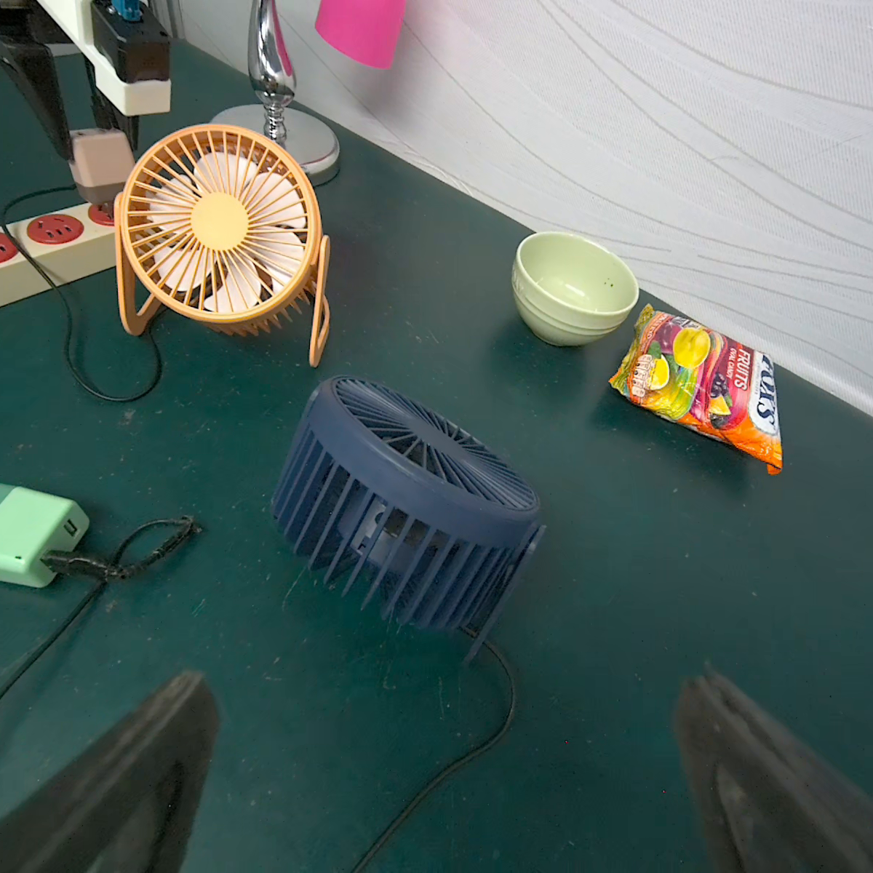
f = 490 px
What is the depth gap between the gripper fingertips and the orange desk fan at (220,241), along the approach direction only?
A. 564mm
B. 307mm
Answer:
B. 307mm
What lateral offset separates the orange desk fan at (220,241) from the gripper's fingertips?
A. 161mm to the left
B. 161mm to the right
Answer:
A. 161mm to the left
